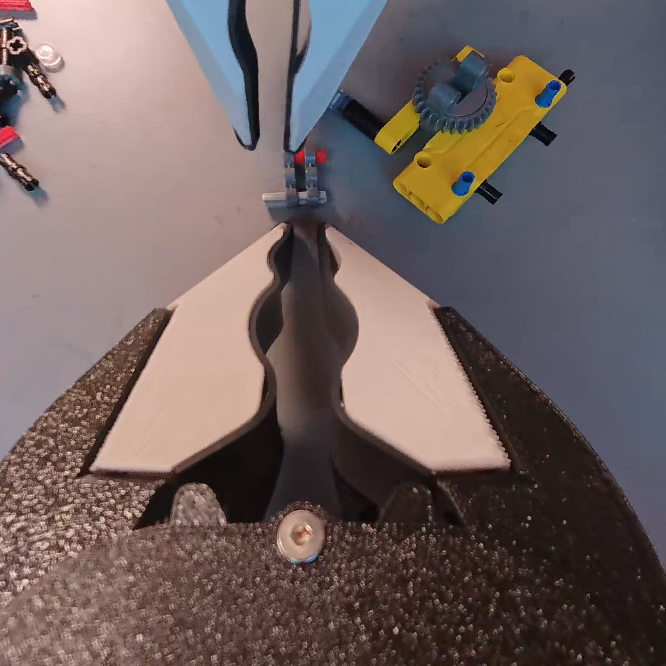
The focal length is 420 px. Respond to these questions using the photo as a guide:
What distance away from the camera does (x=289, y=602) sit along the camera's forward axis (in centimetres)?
5.1

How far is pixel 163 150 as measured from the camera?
14.6 centimetres

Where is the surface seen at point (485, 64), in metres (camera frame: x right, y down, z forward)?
(0.051, -0.091, 0.130)

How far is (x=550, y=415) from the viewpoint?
7.7cm

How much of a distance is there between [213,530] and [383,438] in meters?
0.03

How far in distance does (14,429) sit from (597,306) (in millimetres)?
212

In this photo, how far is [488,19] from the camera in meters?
0.16

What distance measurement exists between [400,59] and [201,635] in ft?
0.61

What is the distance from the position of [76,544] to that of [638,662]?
0.07m

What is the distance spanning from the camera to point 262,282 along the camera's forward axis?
103 mm

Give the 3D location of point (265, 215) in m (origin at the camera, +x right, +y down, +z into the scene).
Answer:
(-0.026, -0.045, 0.150)

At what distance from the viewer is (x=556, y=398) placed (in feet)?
0.53

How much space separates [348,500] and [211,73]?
0.14m

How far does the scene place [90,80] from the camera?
0.468ft

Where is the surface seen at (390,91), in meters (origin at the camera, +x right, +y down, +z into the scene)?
(0.023, -0.098, 0.156)

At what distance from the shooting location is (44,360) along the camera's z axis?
14.0 cm

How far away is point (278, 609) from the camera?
0.05m

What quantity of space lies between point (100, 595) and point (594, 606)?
0.189ft
